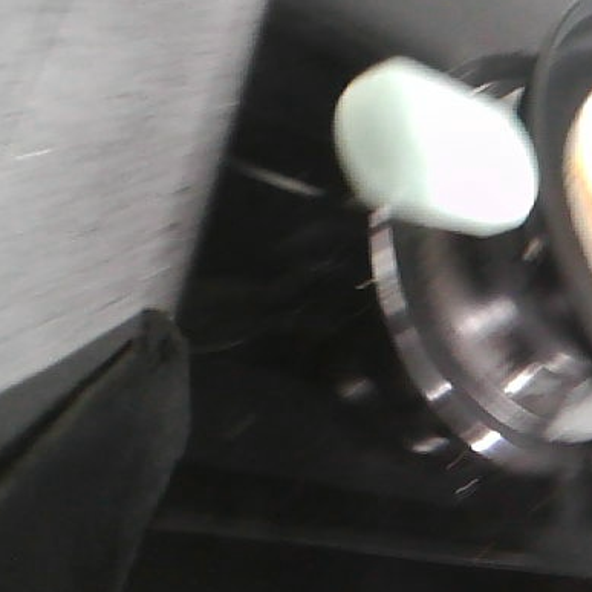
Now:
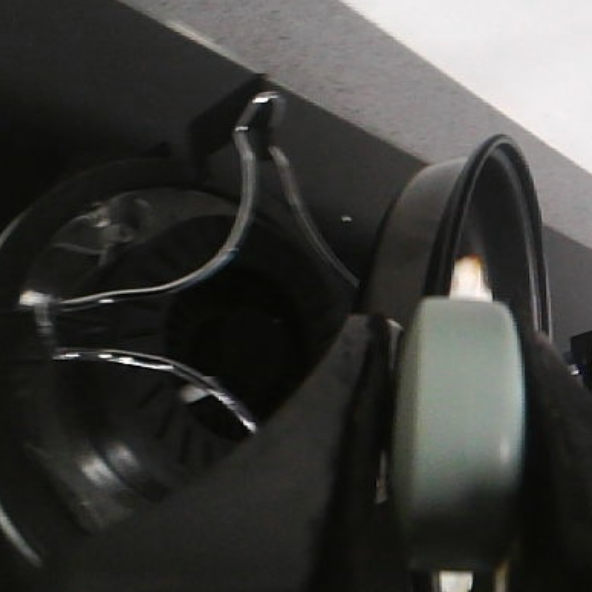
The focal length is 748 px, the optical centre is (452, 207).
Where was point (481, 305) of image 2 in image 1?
moved
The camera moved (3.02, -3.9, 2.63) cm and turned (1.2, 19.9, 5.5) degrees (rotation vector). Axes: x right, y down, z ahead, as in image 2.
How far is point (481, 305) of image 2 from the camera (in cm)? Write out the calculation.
Match in image 1: it moved, so can't triangulate
Depth ≈ 11.0 cm
